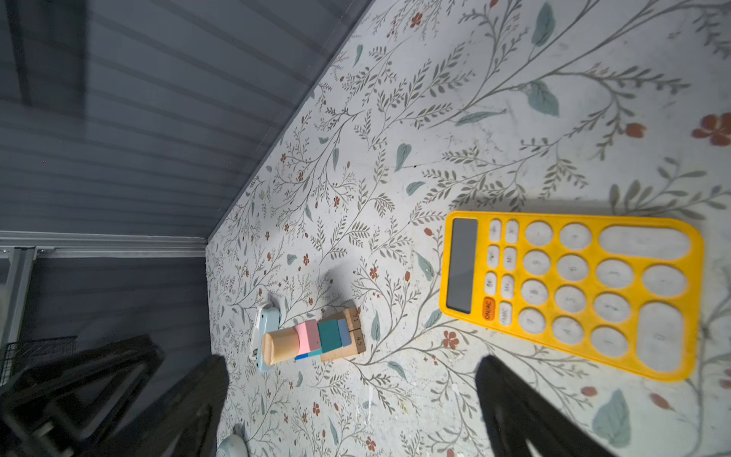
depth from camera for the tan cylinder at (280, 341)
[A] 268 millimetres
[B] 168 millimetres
A
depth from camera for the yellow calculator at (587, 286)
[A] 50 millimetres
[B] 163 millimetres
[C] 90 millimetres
B
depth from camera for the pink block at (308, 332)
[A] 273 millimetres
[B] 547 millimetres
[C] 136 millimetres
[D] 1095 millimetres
A
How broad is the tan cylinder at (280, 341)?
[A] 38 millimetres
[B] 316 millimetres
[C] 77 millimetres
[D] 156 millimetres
A
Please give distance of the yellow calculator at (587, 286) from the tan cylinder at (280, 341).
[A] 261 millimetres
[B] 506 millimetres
A
